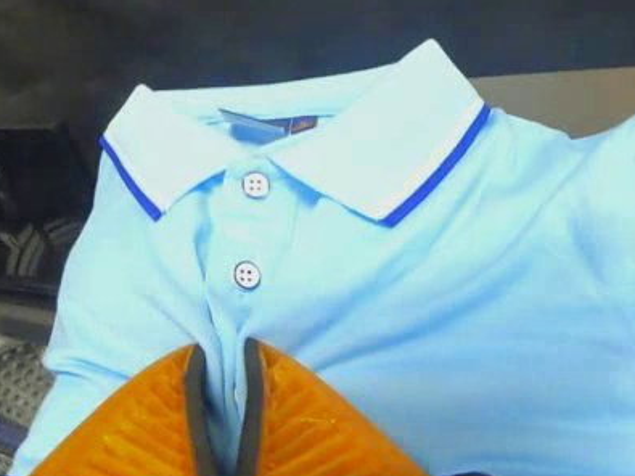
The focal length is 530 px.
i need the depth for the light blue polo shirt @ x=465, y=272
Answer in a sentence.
The light blue polo shirt @ x=465, y=272 is at a depth of 0.167 m.
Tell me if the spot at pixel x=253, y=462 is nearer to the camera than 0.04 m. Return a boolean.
false
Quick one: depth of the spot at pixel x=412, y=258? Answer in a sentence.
By my estimate, the spot at pixel x=412, y=258 is 0.173 m from the camera.
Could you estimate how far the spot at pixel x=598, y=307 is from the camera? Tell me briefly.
The depth of the spot at pixel x=598, y=307 is 0.151 m.
